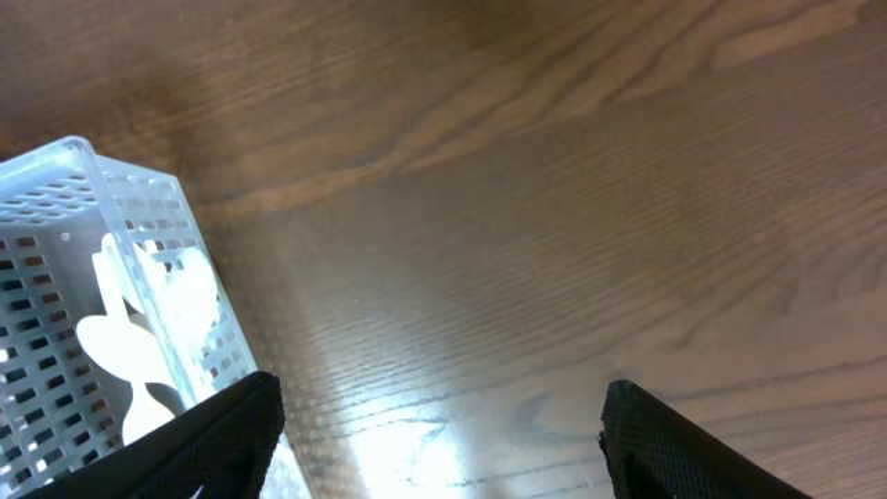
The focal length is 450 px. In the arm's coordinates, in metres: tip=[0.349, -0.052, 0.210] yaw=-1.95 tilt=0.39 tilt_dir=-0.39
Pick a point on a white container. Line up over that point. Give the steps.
White container: at (78, 194)
Spot straight below the gripper: (439, 284)
Error right in the image ≈ -0.225 m
Error up in the image ≈ 0.058 m
Image right, in the arm's axes = (cos(yaw), sin(yaw)) = (cos(-1.95), sin(-1.95)) = (-0.370, -0.929)
Image up, in the arm's axes = (-sin(yaw), cos(yaw)) = (0.929, -0.370)
Move = error right · image right + error up · image up = -0.225 · (-0.370, -0.929) + 0.058 · (0.929, -0.370) = (0.137, 0.188) m
Goal = tip + move = (0.349, -0.052) + (0.137, 0.188) = (0.486, 0.136) m
Length of the move = √(0.137² + 0.188²) = 0.233 m
Lined up before the move (within 0.02 m)? 0.233 ≥ 0.02, so no
